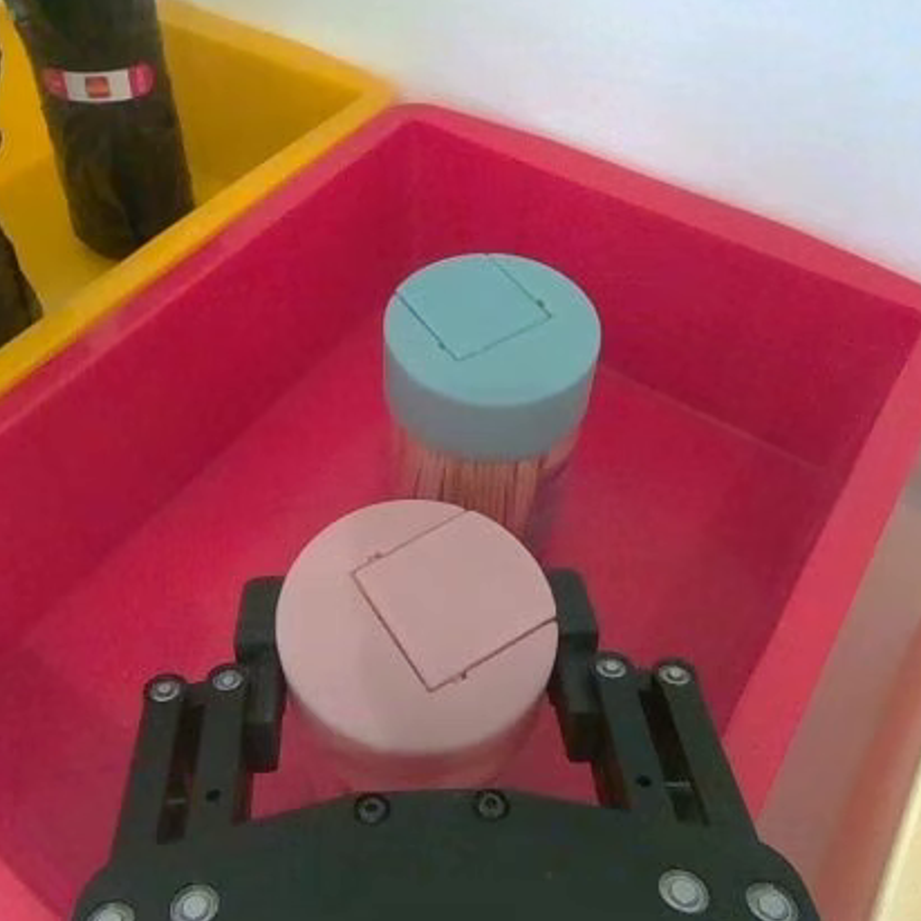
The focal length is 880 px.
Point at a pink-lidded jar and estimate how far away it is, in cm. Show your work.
Location: (417, 628)
Opposite edges: (276, 629), (556, 629)
Span in the image = 556 - 276 = 280 px
Real span ≈ 4.7 cm
Depth = focal length * real span / span in the image = 880 * 4.7 / 280 = 14.8 cm
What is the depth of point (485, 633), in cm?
14.6
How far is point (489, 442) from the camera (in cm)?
19.5
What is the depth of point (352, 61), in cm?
31.3
